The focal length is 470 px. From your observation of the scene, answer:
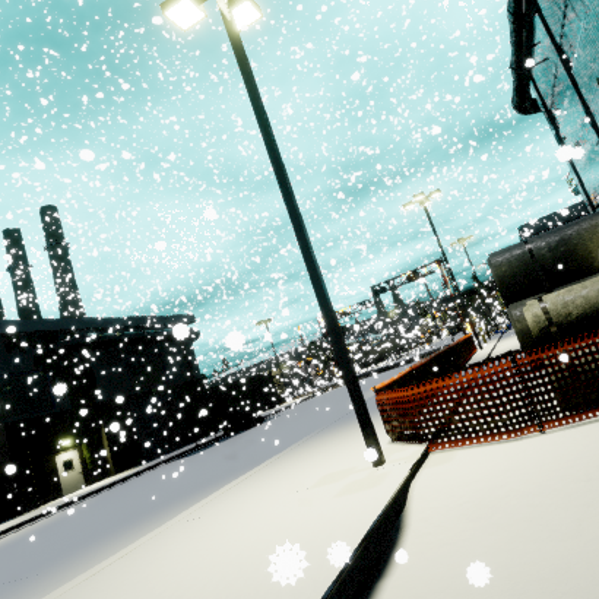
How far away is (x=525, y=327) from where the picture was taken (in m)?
12.4

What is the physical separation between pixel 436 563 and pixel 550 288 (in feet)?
32.9

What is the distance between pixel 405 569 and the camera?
500 centimetres

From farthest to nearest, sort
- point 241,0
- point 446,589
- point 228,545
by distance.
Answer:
point 241,0
point 228,545
point 446,589

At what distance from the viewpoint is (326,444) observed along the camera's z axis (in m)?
12.2

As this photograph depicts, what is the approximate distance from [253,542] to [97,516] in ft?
43.4

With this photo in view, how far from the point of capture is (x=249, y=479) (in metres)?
11.3

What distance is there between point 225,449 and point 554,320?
20887 mm

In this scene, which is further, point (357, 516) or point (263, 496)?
point (263, 496)

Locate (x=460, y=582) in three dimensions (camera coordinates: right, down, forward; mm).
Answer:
(1506, 2571, 4300)

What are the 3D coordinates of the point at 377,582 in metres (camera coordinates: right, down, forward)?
(0.85, 2.90, 4.94)

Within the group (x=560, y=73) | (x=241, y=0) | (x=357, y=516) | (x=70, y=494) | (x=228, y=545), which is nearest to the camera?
(x=357, y=516)

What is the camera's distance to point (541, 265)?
13.2 meters

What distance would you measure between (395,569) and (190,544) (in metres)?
3.57

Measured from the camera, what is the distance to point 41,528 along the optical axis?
19.9 meters

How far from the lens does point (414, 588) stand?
4.52 meters

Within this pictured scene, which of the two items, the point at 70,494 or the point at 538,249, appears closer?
the point at 538,249

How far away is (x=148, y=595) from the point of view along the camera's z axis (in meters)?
5.81

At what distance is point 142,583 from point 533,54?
30163 mm

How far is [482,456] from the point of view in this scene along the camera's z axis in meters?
6.66

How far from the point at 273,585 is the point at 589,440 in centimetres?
408

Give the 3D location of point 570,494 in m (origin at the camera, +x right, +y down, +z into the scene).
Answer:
(2.81, 2.00, 4.67)

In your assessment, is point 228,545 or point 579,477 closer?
point 579,477
